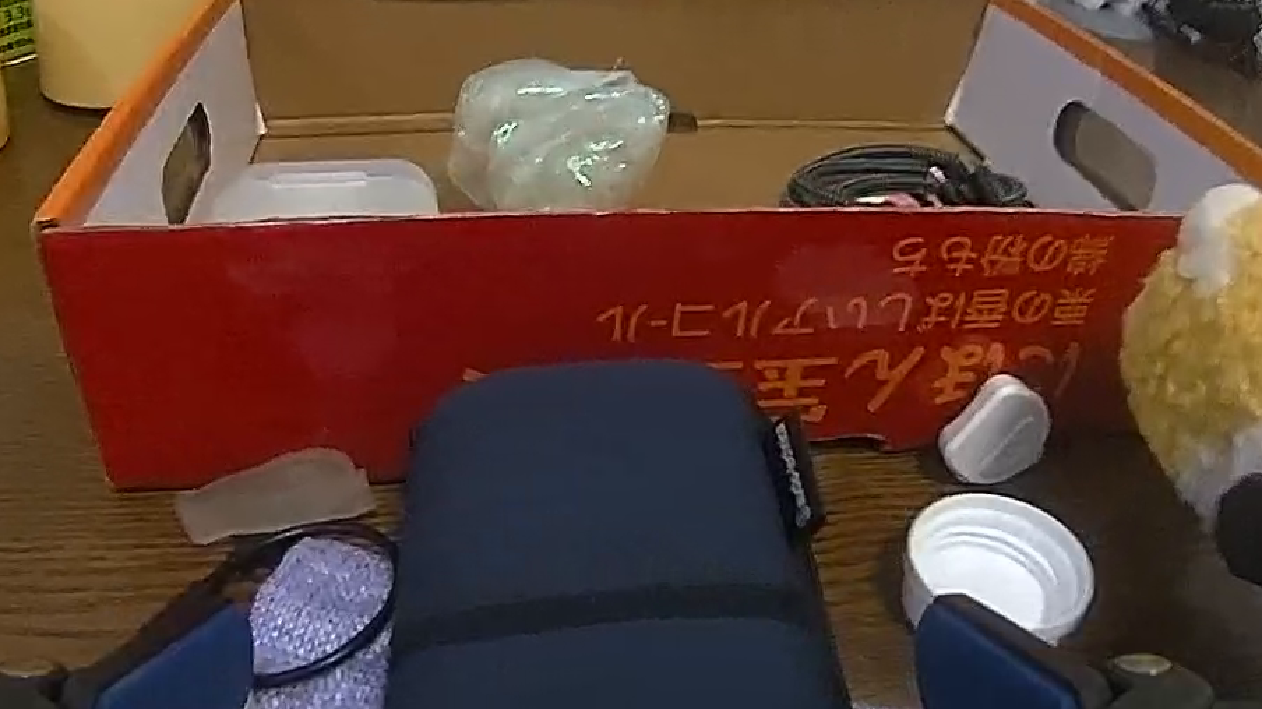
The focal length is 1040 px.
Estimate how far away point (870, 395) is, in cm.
24.1
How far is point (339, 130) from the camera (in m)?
0.413
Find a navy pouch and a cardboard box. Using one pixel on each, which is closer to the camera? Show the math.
Navy pouch: pixel (619, 695), depth ≈ 14.2 cm
Cardboard box: pixel (239, 342), depth ≈ 20.9 cm
Compare the depths: 14.2 < 20.9
Closer: navy pouch
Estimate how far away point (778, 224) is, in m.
0.208
